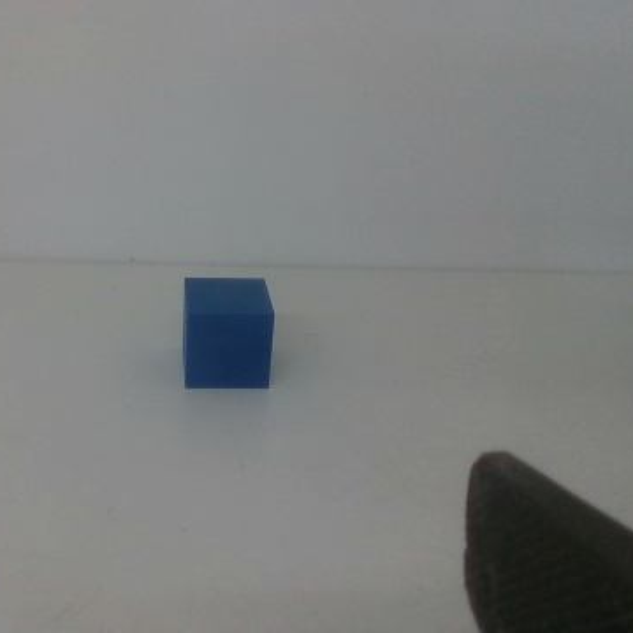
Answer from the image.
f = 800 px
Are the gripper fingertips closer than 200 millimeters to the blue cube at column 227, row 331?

no

